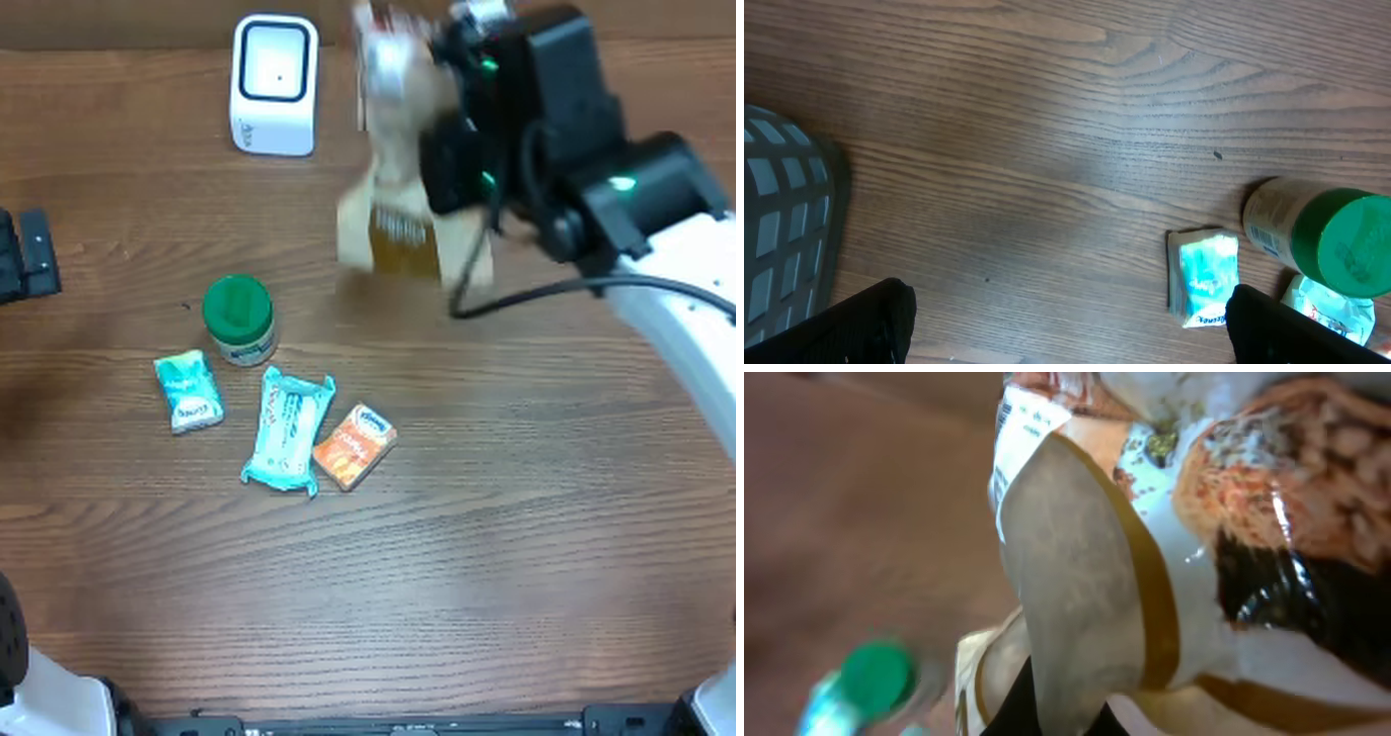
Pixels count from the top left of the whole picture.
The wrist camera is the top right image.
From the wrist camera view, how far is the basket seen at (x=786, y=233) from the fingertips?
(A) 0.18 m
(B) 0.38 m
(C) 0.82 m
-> A
